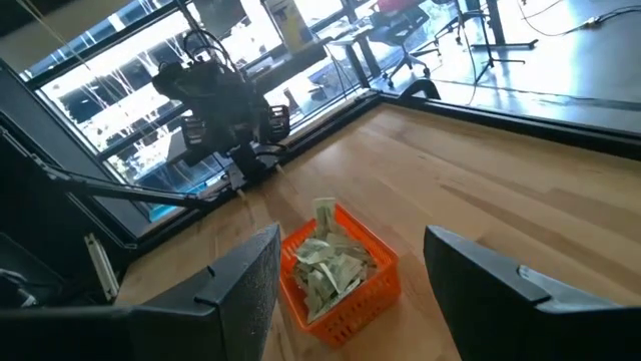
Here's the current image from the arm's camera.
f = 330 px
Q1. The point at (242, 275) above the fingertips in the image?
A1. no

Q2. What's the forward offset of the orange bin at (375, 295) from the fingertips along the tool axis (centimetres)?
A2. ~15.8 cm

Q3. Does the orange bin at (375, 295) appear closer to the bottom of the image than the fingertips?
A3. yes

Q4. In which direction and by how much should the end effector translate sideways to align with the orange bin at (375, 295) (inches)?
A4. right by 1.4 in

